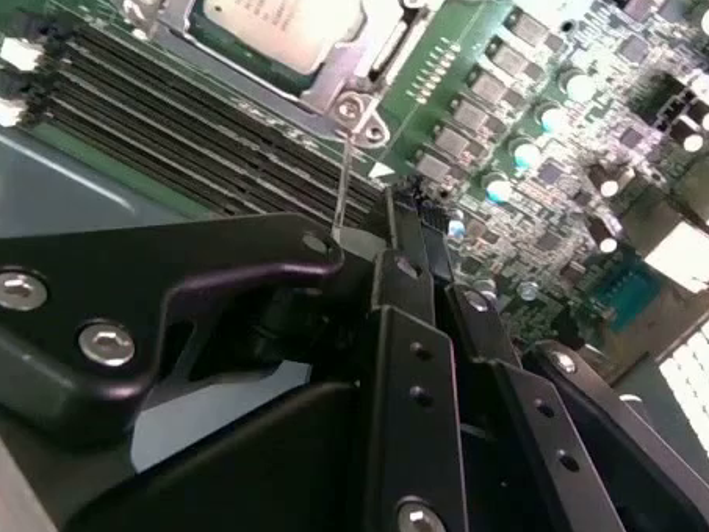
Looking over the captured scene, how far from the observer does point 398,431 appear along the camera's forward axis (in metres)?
0.075

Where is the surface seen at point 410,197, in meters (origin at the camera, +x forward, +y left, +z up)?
(0.157, -0.014, 0.017)

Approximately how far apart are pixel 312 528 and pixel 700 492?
64 millimetres

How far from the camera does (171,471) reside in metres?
0.066

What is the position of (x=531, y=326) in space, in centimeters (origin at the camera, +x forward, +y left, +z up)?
(24.5, -7.0, -2.4)

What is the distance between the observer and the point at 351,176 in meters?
0.215

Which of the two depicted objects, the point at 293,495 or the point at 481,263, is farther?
the point at 481,263

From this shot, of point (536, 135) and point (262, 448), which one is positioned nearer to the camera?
point (262, 448)

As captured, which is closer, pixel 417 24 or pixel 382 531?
pixel 382 531

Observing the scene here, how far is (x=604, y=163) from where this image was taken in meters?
0.208

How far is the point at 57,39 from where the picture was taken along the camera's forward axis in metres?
0.184

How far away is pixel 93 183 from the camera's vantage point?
0.708 feet

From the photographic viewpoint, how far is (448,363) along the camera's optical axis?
0.094 metres

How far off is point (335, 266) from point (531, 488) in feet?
0.162

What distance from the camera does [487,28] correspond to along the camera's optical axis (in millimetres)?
189

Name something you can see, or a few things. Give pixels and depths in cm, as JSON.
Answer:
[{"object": "cpu cover", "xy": [384, 36], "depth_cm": 18.5}]

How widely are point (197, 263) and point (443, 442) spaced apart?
0.043 metres

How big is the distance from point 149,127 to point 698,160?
18.5 centimetres
